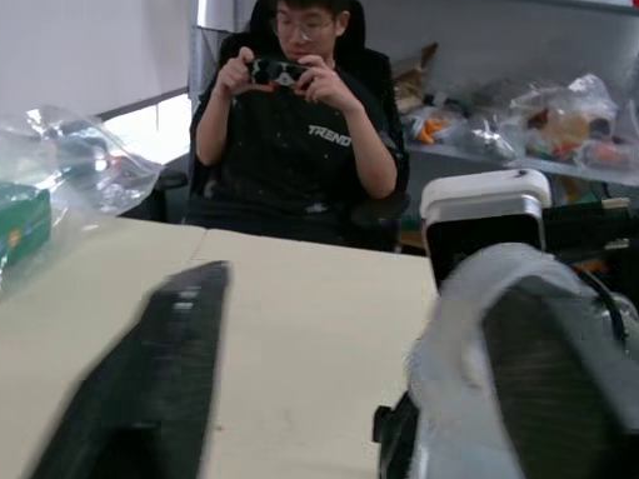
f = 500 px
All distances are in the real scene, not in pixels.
Between the spot at x=260, y=75 and the spot at x=19, y=133, the distance is 18.4 inches.
Of the spot at x=260, y=75 and the spot at x=530, y=116, the shallower in depth is the spot at x=260, y=75.
From the viewpoint of this photo, the spot at x=19, y=133 is 24.0 inches away.
Subtracting the depth of the spot at x=558, y=242 from that of the spot at x=342, y=118 gives 35.1 inches.
The distance from the camera to the spot at x=469, y=314 is 4.0 inches.
The z-distance from the camera to the spot at x=493, y=320 is 3.6 inches.
The spot at x=342, y=118 and the spot at x=558, y=242 are 36.6 inches apart.
